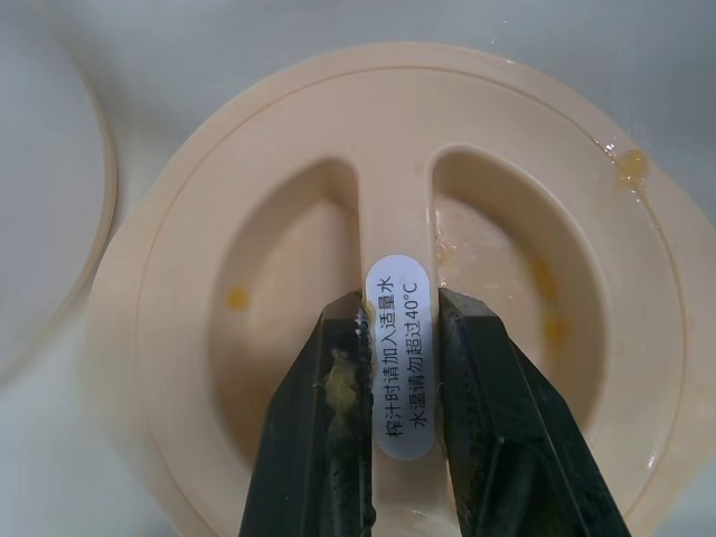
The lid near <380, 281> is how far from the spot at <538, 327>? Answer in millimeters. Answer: I get 47 millimeters.
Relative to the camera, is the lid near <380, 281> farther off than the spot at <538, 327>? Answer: no
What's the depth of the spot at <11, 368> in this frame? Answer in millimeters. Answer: It's about 149 millimeters away.
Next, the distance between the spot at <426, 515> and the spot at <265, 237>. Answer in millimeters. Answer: 74 millimeters
